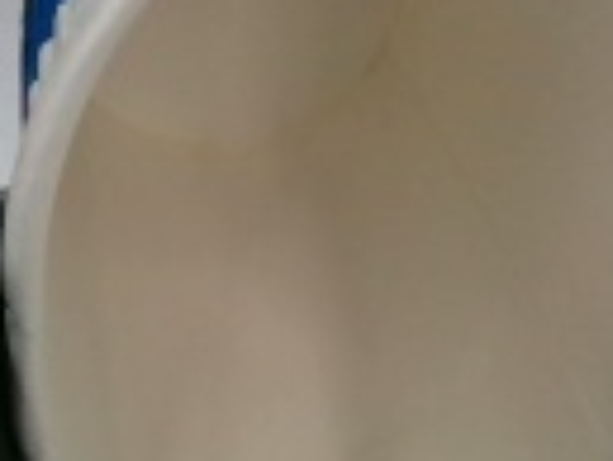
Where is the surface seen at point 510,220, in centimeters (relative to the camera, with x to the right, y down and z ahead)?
(2.6, -0.1, 13.2)

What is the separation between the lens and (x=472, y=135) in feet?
0.456

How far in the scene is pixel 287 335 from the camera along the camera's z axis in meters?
0.145

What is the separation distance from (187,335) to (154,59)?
0.047 meters

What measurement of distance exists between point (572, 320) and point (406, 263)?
34mm

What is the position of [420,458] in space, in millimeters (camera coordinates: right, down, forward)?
(14, 29, 128)

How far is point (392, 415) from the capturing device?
134 millimetres

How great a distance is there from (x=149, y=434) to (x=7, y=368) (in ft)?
0.092

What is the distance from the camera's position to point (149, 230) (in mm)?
150

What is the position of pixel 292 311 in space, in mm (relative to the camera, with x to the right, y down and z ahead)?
(-2, 12, 150)

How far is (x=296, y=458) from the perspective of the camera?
12.7 centimetres

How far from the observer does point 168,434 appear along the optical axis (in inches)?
4.63

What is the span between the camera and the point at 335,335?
0.479 ft

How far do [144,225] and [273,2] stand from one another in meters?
0.038

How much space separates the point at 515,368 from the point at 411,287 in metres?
0.023

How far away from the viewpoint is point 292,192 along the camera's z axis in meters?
0.166

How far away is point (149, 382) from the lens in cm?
12.1
